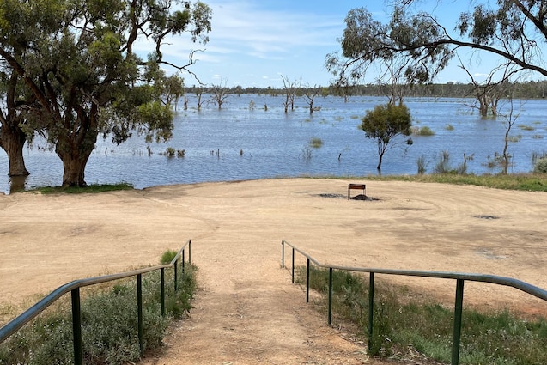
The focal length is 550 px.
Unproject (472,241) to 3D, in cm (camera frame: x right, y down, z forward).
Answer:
(644, 193, 1799)

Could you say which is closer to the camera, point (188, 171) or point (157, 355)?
point (157, 355)

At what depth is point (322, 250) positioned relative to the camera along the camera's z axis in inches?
636

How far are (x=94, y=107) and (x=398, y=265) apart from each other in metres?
20.4

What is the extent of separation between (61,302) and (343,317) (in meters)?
4.58

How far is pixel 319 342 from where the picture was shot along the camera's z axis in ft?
21.7

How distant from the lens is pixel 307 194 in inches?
1091

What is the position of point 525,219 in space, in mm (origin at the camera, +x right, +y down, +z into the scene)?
(9613, 1424, 21358)

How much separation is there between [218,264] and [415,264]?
5.13m

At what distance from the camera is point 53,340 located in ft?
17.0

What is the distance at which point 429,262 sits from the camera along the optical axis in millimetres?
14937

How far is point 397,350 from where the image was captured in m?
5.58

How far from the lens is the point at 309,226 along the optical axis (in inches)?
797

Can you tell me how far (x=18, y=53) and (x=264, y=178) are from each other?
57.2 feet

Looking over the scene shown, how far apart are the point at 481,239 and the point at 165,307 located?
44.6 feet

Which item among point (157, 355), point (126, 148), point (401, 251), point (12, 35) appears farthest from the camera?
point (126, 148)

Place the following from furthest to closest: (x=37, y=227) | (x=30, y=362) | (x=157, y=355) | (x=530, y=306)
(x=37, y=227), (x=530, y=306), (x=157, y=355), (x=30, y=362)

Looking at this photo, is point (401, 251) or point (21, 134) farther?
point (21, 134)

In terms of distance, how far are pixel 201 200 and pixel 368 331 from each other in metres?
21.2

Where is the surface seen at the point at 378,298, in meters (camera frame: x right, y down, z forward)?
(1.94, 2.15, 10.19)

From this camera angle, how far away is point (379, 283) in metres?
12.4

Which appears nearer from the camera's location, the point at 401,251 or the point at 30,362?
the point at 30,362

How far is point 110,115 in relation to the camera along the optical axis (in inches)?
1055
